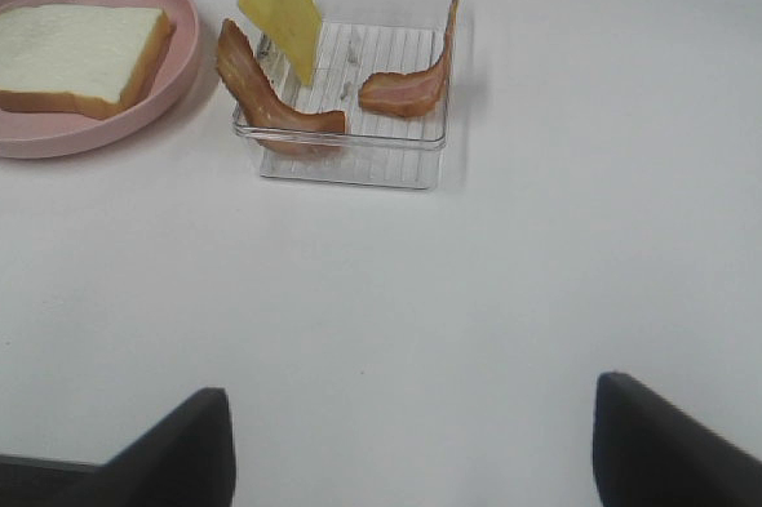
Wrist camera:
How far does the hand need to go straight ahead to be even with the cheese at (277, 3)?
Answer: 15.2 inches
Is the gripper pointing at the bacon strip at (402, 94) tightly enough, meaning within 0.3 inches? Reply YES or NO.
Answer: NO
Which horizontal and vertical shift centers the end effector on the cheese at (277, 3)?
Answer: 3.2 inches to the left, 3.0 inches up
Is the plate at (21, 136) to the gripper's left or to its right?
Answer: Left
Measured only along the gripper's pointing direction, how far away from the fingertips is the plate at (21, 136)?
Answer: 13.7 inches
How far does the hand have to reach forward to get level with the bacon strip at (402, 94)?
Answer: 14.5 inches
